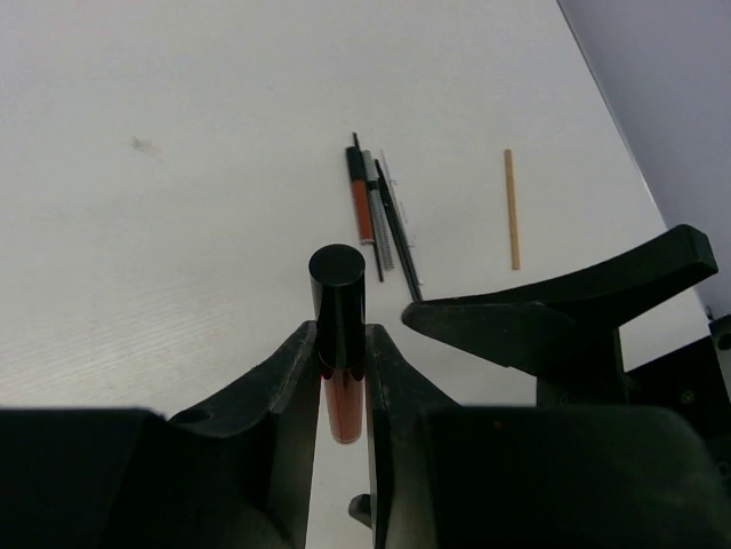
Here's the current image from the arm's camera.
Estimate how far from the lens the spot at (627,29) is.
25.2 inches
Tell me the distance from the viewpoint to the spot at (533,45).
24.0 inches
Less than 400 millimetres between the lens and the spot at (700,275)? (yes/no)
yes
